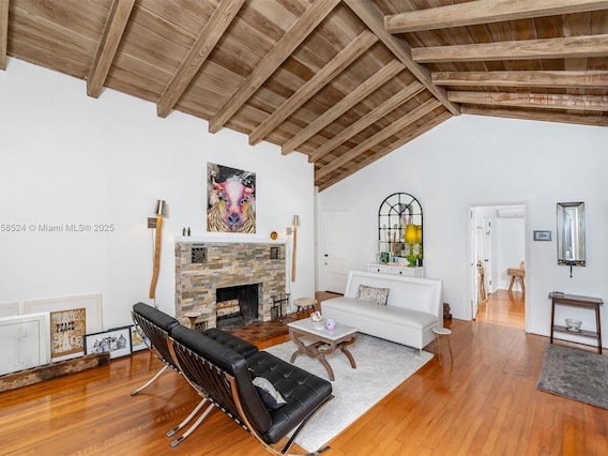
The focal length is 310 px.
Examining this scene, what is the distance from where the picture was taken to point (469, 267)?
557 cm

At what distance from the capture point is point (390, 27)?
10.7 feet

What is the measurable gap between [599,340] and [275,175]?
5662 mm

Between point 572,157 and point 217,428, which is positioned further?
point 572,157

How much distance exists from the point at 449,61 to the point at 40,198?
5.11 metres

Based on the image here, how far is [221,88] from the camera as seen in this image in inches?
169

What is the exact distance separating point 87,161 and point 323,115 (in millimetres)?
3382

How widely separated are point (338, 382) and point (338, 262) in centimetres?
466

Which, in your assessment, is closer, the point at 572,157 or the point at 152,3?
the point at 152,3

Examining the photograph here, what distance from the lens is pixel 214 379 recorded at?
209 centimetres

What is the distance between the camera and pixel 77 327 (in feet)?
12.7

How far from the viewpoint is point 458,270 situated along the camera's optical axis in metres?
5.72

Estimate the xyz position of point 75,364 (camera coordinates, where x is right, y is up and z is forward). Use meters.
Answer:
(-2.59, -1.56, 3.63)

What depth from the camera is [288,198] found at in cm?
632

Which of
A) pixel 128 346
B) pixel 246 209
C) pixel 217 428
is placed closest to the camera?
pixel 217 428

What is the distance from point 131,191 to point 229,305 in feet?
8.14

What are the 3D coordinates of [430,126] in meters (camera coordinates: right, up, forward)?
(2.55, 2.02, 6.01)

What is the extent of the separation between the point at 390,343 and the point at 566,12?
162 inches

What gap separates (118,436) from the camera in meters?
2.50

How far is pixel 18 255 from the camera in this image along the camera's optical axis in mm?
3531

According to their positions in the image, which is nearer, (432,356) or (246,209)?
(432,356)

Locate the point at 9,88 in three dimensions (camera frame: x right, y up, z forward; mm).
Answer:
(-3170, 1507, 3475)

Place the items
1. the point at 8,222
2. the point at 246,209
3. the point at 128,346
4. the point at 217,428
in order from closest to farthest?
1. the point at 217,428
2. the point at 8,222
3. the point at 128,346
4. the point at 246,209
